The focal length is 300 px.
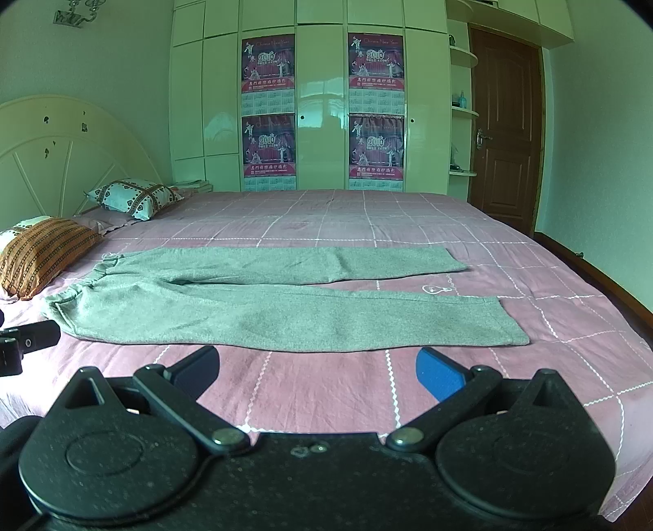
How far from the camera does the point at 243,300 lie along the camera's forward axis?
0.49 metres

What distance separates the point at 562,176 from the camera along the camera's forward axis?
196.2 centimetres

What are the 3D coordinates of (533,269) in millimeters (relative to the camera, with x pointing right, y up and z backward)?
(500, 13, -577)

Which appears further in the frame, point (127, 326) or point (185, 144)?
point (185, 144)

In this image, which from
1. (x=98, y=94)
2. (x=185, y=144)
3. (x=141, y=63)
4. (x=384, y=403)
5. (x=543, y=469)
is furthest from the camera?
(x=185, y=144)

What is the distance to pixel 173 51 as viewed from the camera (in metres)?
1.61

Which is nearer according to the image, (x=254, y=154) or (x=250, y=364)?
(x=250, y=364)

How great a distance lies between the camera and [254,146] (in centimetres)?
192.6

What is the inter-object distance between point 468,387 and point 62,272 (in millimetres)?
935

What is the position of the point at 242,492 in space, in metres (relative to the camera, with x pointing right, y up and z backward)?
(-0.013, -0.037, -0.041)

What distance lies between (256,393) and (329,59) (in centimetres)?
204.2

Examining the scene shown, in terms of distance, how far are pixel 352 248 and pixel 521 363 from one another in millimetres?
463

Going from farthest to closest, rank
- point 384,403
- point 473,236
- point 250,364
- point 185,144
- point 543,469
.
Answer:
point 185,144
point 473,236
point 250,364
point 384,403
point 543,469

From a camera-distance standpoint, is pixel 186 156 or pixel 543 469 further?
pixel 186 156

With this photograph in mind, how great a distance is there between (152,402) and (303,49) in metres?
2.17

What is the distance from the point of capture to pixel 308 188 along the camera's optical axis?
201.3cm

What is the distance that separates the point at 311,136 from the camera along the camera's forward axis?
187.3cm

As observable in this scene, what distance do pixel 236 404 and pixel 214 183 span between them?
6.736 ft

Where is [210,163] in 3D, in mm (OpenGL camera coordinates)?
(-776, 806, -1997)

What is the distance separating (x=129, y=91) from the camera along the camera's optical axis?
132.3cm

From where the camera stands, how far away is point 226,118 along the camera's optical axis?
1849mm

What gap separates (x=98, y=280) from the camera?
0.53m

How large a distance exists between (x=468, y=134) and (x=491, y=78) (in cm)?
67.9
